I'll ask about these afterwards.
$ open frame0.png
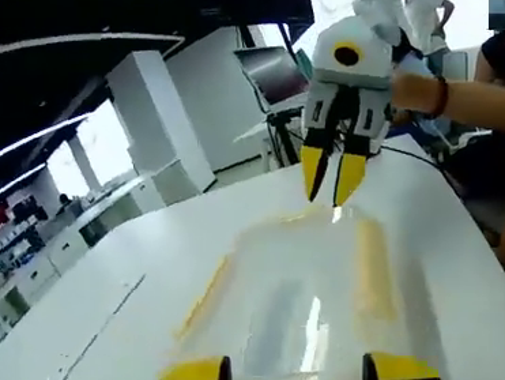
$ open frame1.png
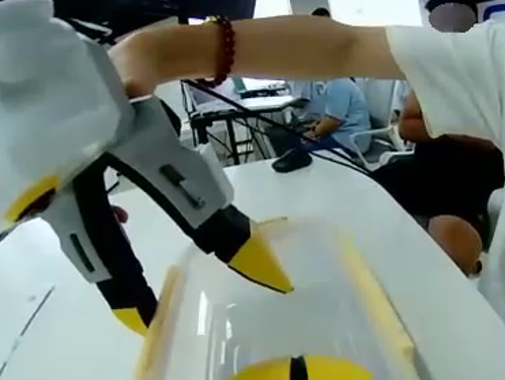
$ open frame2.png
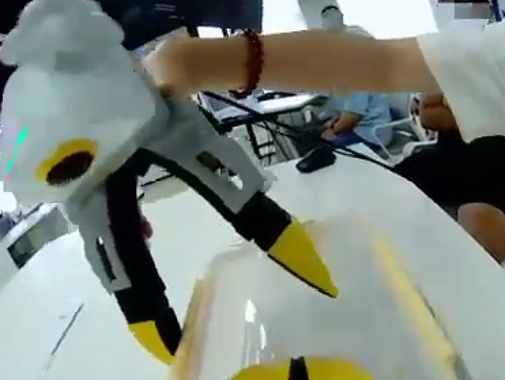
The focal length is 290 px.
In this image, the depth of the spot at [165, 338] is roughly 0.158 m.
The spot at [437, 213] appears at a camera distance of 0.317 m.
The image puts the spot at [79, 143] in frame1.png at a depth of 0.087 m.
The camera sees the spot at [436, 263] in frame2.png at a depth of 0.240 m.
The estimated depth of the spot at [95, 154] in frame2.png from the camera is 0.113 m.
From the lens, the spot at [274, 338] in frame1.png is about 0.224 m away.
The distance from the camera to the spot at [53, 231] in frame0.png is 2.894 m.
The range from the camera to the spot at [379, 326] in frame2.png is 0.202 m.
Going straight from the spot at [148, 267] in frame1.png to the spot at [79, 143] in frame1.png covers 0.334 m.
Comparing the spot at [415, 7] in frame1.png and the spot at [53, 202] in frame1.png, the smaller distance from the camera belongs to the spot at [53, 202] in frame1.png.
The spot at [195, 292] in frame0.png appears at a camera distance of 0.402 m.
